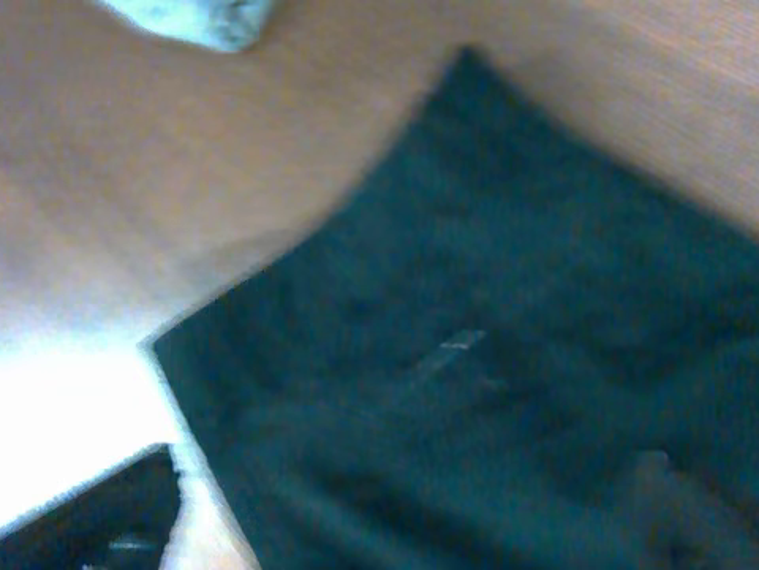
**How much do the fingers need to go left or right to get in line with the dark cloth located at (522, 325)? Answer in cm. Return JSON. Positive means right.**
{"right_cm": 5.4}

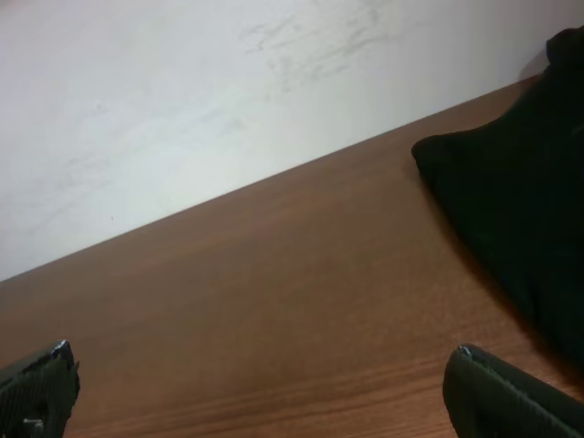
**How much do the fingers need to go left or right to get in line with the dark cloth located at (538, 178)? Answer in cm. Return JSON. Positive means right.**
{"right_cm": 24.6}

